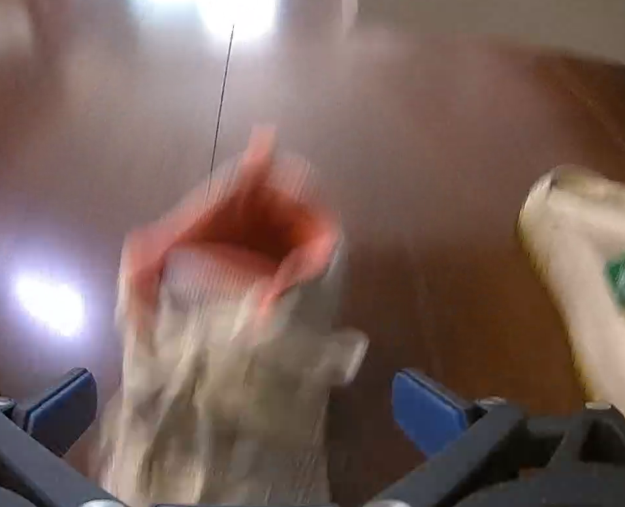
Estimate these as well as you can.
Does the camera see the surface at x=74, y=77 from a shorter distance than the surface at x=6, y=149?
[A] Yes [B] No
[B]
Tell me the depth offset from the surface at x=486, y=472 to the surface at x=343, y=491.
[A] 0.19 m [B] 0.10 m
[A]
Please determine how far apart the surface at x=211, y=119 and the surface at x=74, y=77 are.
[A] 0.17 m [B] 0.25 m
[B]
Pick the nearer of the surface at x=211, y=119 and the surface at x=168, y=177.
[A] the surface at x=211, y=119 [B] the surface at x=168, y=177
[B]
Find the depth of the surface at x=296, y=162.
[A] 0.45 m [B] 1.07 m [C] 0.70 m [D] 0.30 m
[A]
